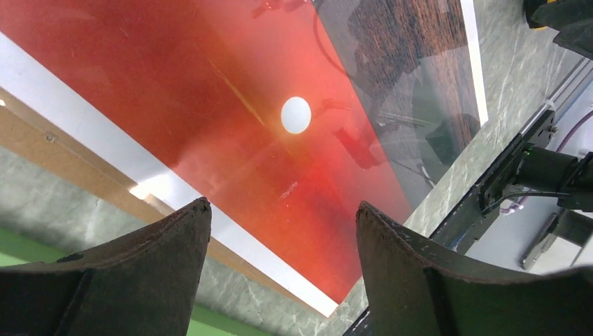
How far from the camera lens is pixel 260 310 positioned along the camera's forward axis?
10.16 inches

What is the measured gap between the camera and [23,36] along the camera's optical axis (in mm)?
118

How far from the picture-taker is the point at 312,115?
213mm

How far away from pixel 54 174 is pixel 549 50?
56.4 cm

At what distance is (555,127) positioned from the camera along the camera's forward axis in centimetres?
49.3

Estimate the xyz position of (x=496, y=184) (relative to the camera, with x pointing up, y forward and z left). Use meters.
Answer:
(-0.021, 0.440, -0.296)

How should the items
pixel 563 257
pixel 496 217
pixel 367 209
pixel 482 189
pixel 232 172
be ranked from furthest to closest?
1. pixel 563 257
2. pixel 496 217
3. pixel 482 189
4. pixel 232 172
5. pixel 367 209

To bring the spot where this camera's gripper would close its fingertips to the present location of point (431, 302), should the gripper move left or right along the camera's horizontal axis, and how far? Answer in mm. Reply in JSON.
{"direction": "right", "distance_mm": 36}

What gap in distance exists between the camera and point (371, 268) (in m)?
0.12

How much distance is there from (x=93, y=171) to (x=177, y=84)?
60 mm

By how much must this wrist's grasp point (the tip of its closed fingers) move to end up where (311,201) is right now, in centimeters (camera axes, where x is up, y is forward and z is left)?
(-0.8, 9.2, -1.9)

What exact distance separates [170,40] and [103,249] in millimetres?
107

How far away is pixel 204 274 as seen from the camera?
0.21 metres

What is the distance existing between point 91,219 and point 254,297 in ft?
0.46

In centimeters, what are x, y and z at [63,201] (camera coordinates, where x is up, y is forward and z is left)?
(-1.5, 14.8, 11.5)

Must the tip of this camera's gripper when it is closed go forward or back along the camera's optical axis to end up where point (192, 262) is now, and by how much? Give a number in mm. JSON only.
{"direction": "back", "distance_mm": 28}

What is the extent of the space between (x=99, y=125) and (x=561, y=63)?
0.60 meters

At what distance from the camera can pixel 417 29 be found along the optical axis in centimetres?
24.3

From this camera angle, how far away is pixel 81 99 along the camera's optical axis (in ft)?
0.44

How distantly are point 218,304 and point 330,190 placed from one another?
12.4 cm

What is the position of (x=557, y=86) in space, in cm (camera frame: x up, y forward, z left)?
(13.3, 47.6, -41.8)

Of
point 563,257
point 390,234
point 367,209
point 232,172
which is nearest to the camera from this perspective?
point 390,234

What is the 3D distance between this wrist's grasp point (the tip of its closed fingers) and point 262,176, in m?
0.06

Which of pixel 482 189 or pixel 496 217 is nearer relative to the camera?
pixel 482 189

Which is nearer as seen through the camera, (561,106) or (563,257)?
(561,106)

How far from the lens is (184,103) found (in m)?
0.16

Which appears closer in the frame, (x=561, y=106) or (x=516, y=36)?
(x=516, y=36)
